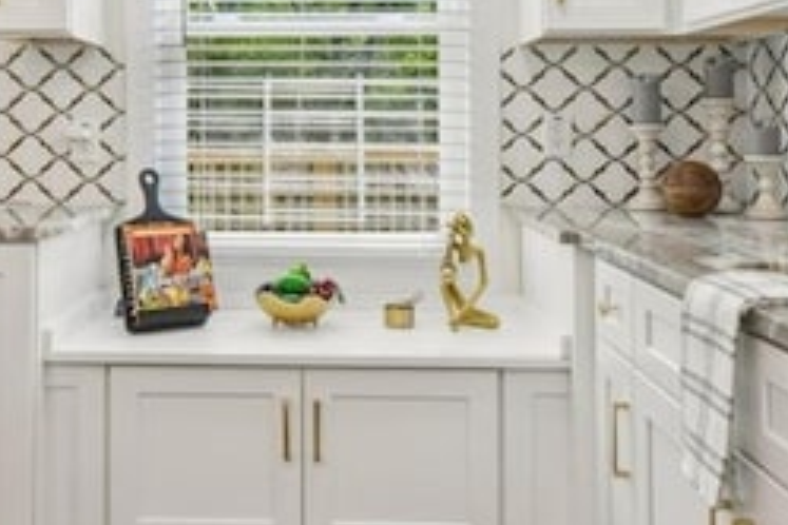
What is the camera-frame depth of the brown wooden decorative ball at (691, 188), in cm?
255.8
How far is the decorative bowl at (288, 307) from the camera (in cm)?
264.5
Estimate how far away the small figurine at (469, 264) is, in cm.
266.4
